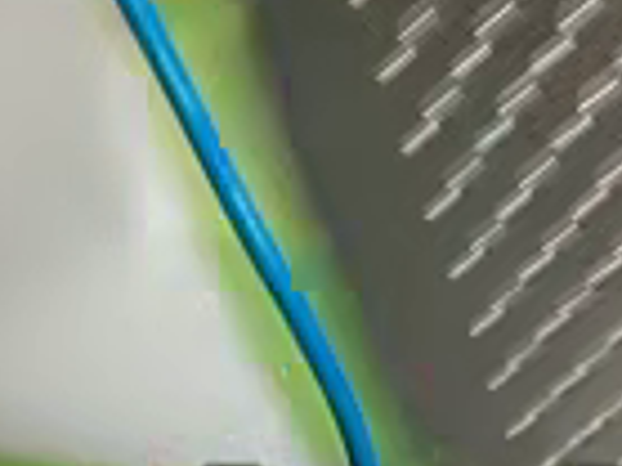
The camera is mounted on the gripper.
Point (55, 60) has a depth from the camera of 38.2 cm.
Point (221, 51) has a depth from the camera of 34.4 cm.
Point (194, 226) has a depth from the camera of 39.6 cm.
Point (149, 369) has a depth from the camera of 46.4 cm.
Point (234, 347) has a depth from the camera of 42.8 cm.
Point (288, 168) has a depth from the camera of 36.0 cm.
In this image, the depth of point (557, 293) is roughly 34.3 cm.
